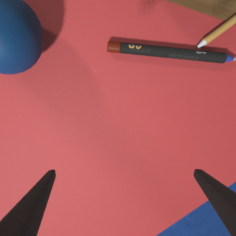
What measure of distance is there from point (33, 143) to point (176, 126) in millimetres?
180

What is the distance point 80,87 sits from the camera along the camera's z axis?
0.22 m

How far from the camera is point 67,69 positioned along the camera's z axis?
211 millimetres

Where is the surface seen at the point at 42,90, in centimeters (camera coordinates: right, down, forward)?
(-8.7, -3.2, 21.5)

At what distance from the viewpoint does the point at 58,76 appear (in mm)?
212

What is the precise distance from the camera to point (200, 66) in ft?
0.73

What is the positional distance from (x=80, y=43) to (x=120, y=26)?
0.144ft

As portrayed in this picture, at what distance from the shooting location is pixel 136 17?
200 mm

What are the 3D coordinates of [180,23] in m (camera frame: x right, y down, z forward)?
(0.063, -0.095, 0.206)

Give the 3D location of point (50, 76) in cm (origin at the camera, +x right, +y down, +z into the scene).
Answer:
(-7.6, -4.7, 21.1)

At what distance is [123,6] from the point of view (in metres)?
0.20

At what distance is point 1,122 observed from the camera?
0.22 metres

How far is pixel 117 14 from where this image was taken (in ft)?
0.65

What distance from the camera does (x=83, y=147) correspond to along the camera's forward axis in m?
0.24
